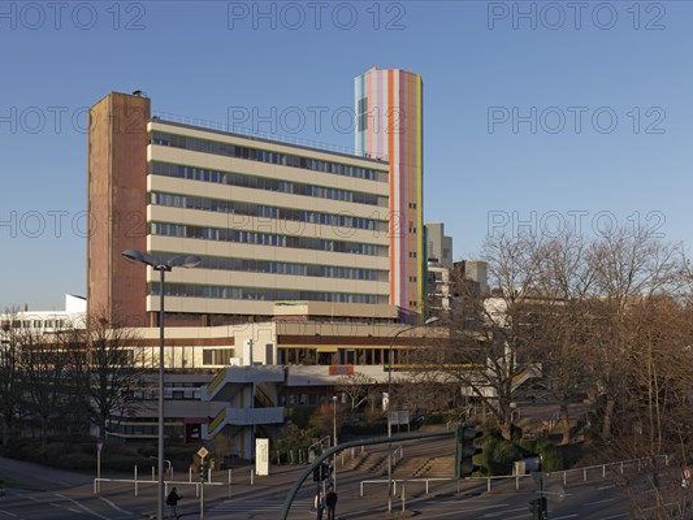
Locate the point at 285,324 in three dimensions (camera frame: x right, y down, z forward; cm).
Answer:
(-506, 534, 7324)

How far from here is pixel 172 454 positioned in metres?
59.7

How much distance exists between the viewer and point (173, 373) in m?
74.3

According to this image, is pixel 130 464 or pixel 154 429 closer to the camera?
pixel 130 464

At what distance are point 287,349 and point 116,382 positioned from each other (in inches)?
657

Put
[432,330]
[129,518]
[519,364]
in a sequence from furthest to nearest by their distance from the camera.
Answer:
1. [432,330]
2. [519,364]
3. [129,518]

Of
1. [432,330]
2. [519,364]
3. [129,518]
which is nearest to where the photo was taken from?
[129,518]

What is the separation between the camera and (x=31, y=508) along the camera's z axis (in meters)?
43.2

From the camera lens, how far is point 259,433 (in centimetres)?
6619

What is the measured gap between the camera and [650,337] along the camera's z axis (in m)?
45.8

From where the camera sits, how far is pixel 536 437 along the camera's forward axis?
196 feet

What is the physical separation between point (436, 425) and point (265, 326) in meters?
16.4

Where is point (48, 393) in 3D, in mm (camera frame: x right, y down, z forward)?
(-22712, 10170, 67596)

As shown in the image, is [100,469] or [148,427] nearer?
[100,469]

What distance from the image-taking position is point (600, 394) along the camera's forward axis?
62.9 metres

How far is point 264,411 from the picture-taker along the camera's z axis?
209ft

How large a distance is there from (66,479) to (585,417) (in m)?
35.7

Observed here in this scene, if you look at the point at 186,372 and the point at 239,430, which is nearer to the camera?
the point at 239,430

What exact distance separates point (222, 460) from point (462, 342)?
17823 mm

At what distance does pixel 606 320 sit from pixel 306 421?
22926 mm

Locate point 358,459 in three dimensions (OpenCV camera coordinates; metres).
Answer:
(0.75, 12.81, 56.65)

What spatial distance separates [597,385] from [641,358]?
24.9ft

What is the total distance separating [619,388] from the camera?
55618 millimetres
